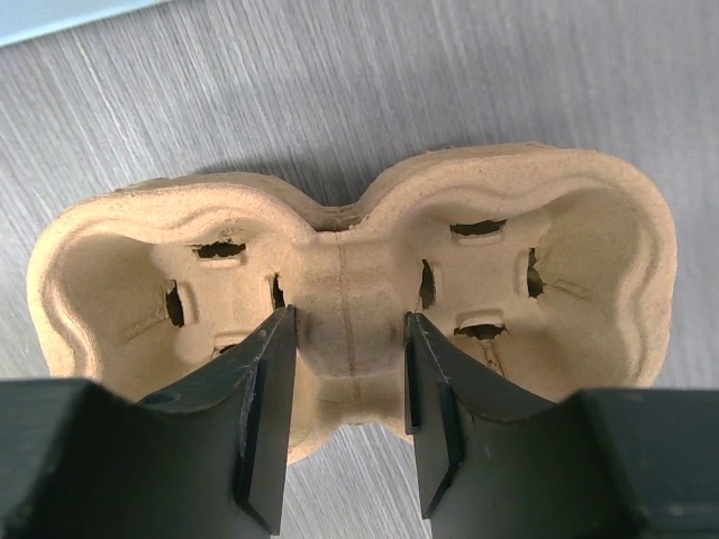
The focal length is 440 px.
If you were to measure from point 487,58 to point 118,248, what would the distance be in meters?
0.179

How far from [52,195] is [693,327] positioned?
0.355 metres

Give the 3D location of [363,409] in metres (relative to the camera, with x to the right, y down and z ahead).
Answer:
(0.001, 0.050, 0.156)

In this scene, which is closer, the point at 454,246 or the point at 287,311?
the point at 287,311

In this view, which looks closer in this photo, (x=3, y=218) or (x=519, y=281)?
(x=519, y=281)

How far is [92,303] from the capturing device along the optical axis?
0.498ft

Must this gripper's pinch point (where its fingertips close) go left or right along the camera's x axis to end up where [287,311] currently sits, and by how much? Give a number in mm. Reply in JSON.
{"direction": "left", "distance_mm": 21}

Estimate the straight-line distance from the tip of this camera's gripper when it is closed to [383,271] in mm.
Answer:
21

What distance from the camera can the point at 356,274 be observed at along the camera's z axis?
142mm

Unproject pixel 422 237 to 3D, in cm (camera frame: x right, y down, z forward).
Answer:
(2.4, -1.2, 17.4)

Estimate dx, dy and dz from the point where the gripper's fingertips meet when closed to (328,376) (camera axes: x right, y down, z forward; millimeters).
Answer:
(-9, 19, 4)

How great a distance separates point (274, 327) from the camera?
0.124 m

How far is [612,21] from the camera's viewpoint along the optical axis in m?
0.203

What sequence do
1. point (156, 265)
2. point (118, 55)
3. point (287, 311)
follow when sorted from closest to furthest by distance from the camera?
1. point (287, 311)
2. point (156, 265)
3. point (118, 55)

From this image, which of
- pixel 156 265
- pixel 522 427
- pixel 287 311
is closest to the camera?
pixel 522 427

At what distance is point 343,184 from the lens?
0.724 ft

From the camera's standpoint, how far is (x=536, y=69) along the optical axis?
0.208m

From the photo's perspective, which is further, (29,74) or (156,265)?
(29,74)

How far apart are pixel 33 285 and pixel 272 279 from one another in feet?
0.263

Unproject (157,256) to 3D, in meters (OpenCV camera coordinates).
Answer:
(-0.082, -0.005, 0.176)

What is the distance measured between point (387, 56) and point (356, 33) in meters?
0.017

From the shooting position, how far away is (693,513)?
2.9 centimetres

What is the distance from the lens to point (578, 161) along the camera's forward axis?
13.0 cm

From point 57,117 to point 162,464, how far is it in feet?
0.720

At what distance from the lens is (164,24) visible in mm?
197

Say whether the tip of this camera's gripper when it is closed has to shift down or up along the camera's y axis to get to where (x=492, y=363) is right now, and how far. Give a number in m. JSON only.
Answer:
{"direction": "down", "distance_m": 0.021}

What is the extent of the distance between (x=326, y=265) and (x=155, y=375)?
93mm
